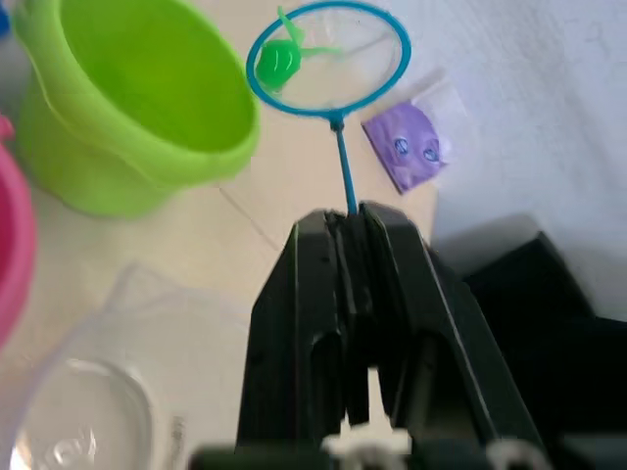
Which would the camera see as farther away: pixel 602,286 or the tiny bright green toy fish @ 278,59?
pixel 602,286
What's the as-the-crow-flies distance from pixel 93,216 to the tiny bright green toy fish @ 278,59? (Unit: inches)
5.6
camera to pixel 165,391 longer than camera to pixel 602,242?
no
